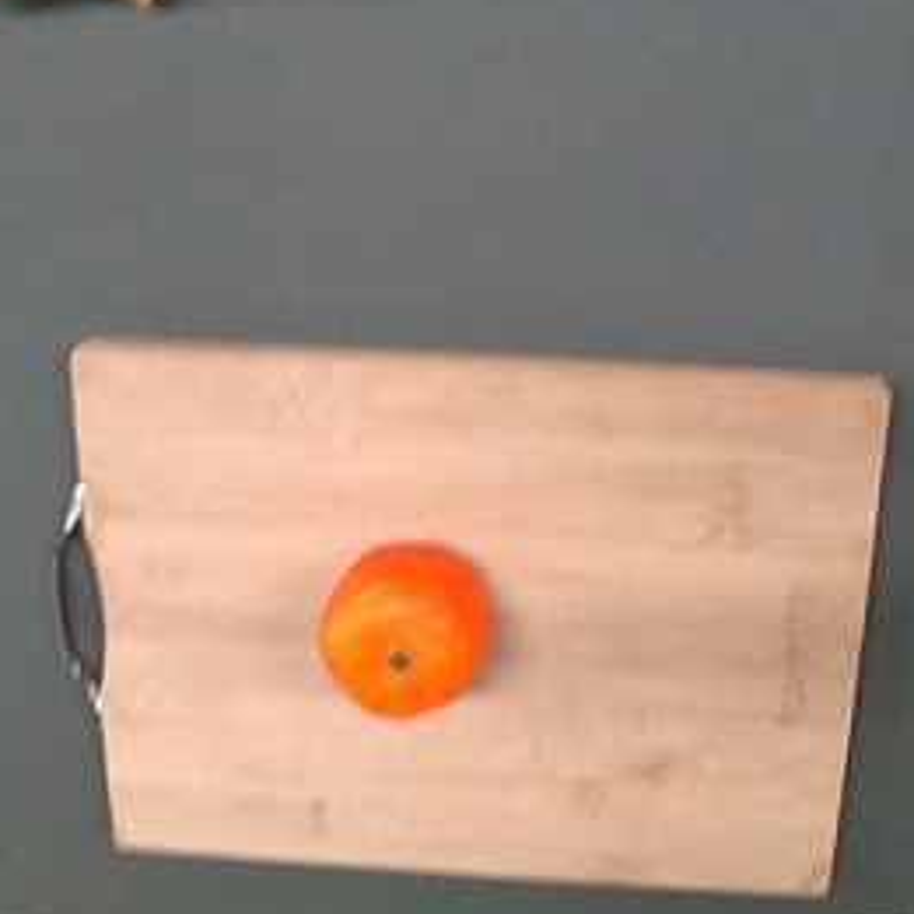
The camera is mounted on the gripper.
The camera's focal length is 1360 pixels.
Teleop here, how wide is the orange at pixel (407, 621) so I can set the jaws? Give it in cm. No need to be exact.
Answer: About 7 centimetres across.
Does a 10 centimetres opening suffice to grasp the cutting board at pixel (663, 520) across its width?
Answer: no
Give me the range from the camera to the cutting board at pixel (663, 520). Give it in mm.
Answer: Depth: 561 millimetres.
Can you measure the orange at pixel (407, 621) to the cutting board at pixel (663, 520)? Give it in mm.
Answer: Roughly 115 millimetres in a straight line.
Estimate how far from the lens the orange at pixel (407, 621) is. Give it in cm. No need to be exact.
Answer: I'd say 53 centimetres.
